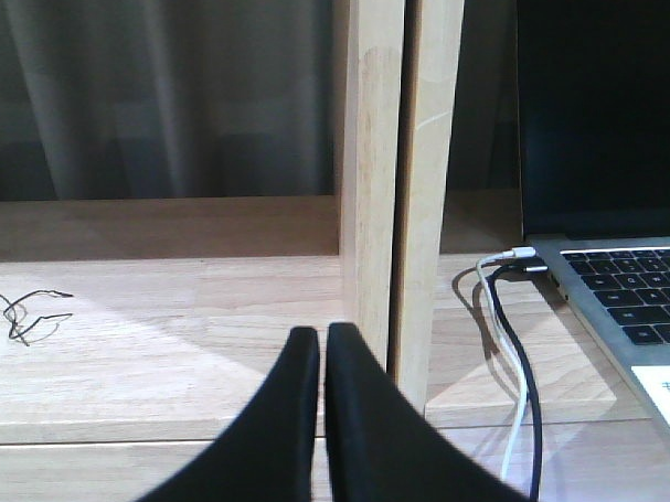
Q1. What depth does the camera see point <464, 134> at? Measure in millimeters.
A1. 613 mm

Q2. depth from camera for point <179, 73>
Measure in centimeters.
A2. 58 cm

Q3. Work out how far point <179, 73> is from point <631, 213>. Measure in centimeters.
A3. 46 cm

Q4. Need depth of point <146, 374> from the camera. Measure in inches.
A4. 13 in

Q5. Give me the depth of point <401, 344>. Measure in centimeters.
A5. 30 cm

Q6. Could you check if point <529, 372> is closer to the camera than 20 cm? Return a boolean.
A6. false

